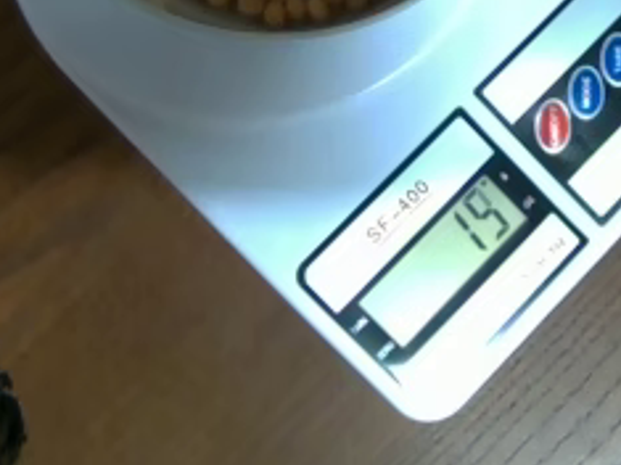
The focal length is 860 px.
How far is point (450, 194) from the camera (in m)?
0.25
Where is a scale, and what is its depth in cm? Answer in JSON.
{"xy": [424, 154], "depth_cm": 24.8}
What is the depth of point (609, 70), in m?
0.26
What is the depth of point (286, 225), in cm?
24.0
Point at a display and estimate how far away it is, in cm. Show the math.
Pixel: (476, 225)
Endpoints: (379, 323), (506, 196)
Size in pixels = √((506 - 379)² + (323 - 196)²) = 180 px
Real size ≈ 5.1 cm
Depth = focal length · real size / size in pixels = 860 · 5.1 / 180 = 24.4 cm
